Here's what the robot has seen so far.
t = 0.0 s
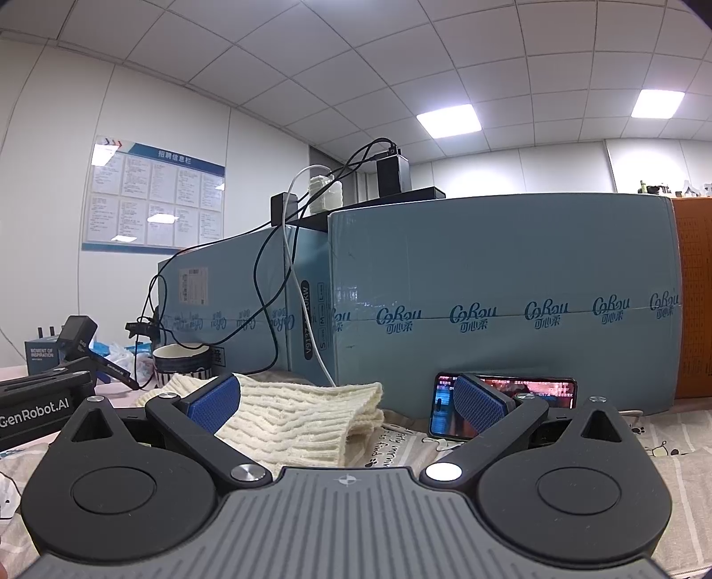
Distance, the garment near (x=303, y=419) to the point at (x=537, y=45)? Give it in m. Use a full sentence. The segment joining the garment near (x=303, y=419) and the point at (x=537, y=45) has a length of 2.7 meters.
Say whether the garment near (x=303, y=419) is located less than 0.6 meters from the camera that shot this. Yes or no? yes
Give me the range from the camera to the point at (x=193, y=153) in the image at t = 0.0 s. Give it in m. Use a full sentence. The picture puts the point at (x=193, y=153) in the image at t = 0.0 s at a depth of 2.3 meters.
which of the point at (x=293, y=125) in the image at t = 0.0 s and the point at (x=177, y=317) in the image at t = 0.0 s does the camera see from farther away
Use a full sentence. Comparing the point at (x=293, y=125) in the image at t = 0.0 s with the point at (x=177, y=317) in the image at t = 0.0 s, the object at greater depth is the point at (x=293, y=125) in the image at t = 0.0 s.
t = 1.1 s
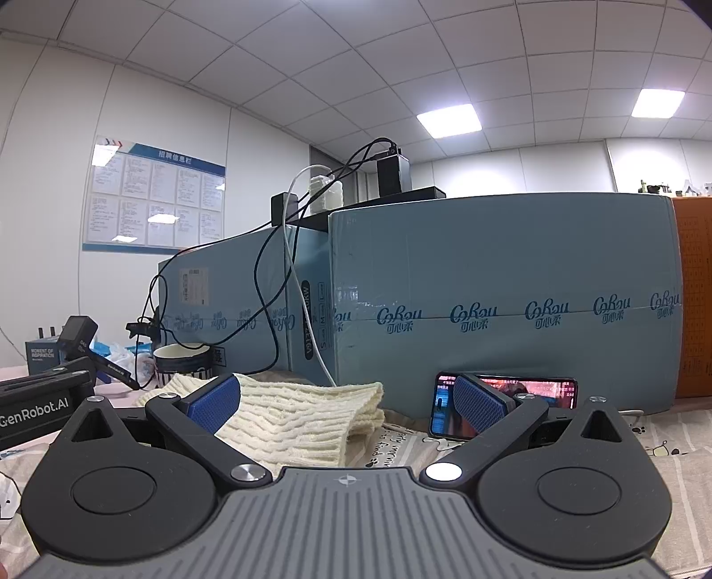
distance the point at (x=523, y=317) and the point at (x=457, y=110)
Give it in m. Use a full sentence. The segment joining the point at (x=523, y=317) and the point at (x=457, y=110) has a length of 3.1 meters.
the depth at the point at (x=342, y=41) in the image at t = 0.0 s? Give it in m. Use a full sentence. The distance from the camera to the point at (x=342, y=41) in the image at t = 0.0 s is 1.8 meters.
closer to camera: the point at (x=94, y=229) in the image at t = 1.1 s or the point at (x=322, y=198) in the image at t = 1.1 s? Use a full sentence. Between the point at (x=94, y=229) in the image at t = 1.1 s and the point at (x=322, y=198) in the image at t = 1.1 s, the one that comes first in depth is the point at (x=322, y=198) in the image at t = 1.1 s.
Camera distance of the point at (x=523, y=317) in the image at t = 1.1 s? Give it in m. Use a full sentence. The camera's distance to the point at (x=523, y=317) in the image at t = 1.1 s comes out to 0.3 meters.
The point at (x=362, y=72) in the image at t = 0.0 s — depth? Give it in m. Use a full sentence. Along the camera's viewing axis, the point at (x=362, y=72) in the image at t = 0.0 s is 2.2 meters out.
